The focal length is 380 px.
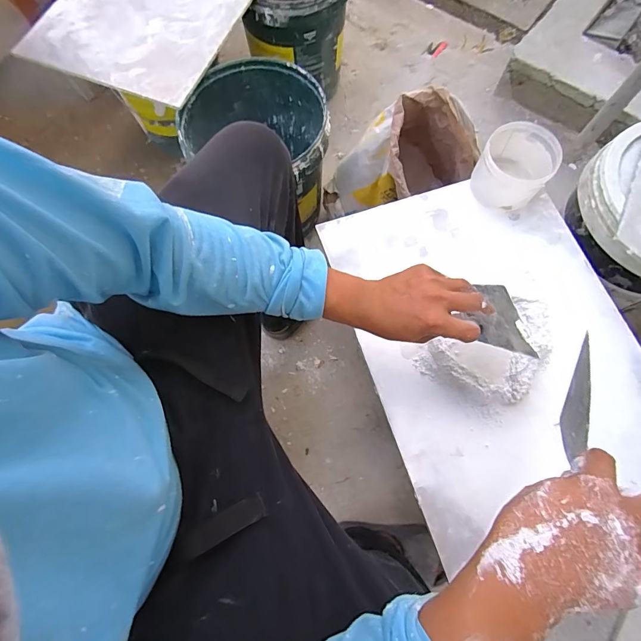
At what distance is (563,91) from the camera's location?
3.679ft

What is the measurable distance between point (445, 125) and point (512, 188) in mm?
251

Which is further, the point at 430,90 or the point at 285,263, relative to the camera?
the point at 430,90

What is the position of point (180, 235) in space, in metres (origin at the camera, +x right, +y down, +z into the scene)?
(-0.124, -0.075, 0.332)

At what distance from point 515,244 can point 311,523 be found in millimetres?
556

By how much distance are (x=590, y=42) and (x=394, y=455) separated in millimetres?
1375

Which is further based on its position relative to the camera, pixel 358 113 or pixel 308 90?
pixel 358 113

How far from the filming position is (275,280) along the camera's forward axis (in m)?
0.38

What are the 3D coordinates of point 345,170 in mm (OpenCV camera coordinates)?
(57, -349, 873)

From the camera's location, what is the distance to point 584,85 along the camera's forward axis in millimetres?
1100

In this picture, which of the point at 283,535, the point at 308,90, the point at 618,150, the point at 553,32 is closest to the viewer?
the point at 283,535

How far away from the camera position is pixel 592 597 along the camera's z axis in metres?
0.24

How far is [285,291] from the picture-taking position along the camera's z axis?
0.39 m

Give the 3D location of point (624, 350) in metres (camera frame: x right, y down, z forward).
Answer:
(0.465, 0.046, 0.575)

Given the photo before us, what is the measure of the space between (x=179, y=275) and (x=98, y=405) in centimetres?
12.8

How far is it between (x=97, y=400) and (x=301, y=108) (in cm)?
81.0

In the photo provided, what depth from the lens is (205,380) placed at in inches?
15.73

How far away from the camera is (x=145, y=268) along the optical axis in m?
0.33

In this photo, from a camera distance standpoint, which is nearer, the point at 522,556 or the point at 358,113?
the point at 522,556

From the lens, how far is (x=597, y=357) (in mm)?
583

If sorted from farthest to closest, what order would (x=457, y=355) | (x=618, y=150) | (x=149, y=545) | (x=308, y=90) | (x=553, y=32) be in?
(x=553, y=32) → (x=308, y=90) → (x=618, y=150) → (x=457, y=355) → (x=149, y=545)

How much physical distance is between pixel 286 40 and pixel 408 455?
1.03 metres

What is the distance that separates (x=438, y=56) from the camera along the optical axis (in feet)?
4.35
